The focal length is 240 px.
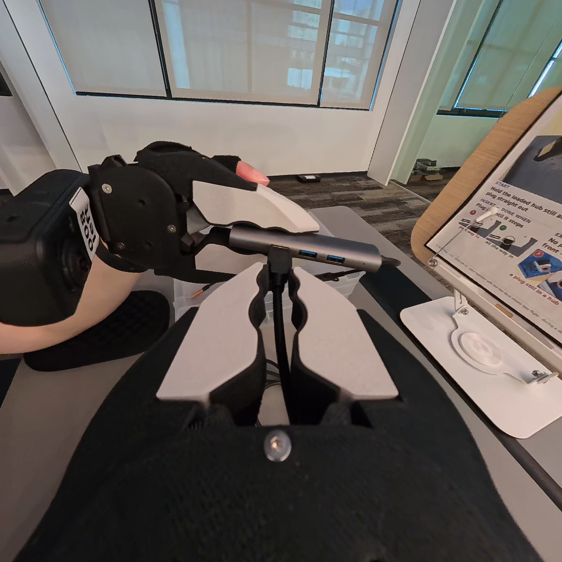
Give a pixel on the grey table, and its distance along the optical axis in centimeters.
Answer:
(61, 410), 29.0 centimeters

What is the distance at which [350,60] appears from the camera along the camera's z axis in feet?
8.156

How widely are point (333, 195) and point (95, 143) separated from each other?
237.4 centimetres

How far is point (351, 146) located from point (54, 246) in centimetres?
355.0

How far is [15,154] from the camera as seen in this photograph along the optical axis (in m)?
1.816

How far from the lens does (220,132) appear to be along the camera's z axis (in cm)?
240.6

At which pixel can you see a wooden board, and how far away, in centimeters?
(474, 158), 32.7 centimeters

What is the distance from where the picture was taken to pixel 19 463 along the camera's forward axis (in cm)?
25.1

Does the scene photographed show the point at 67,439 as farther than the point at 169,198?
Yes

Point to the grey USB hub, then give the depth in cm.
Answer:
(307,243), 16.8 cm

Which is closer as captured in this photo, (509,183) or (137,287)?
(509,183)

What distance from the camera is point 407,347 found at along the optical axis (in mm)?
398

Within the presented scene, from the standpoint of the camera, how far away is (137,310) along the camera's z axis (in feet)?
1.280

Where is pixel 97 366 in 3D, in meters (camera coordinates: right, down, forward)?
(-0.261, 0.121, 0.335)

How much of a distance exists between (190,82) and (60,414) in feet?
9.056

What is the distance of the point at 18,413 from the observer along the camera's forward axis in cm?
28.5

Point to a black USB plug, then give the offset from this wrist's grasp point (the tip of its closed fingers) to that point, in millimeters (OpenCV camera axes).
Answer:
(279, 258), offset (0, -7, 5)

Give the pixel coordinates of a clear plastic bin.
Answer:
(340, 286)

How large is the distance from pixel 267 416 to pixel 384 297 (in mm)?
323

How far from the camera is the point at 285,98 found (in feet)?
8.191

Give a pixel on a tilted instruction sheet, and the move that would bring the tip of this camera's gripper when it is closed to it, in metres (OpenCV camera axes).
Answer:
[517,237], offset (0.282, -0.045, 0.135)

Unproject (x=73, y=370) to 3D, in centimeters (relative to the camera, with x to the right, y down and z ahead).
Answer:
(-28.8, 12.4, 32.7)

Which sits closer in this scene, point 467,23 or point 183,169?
point 183,169
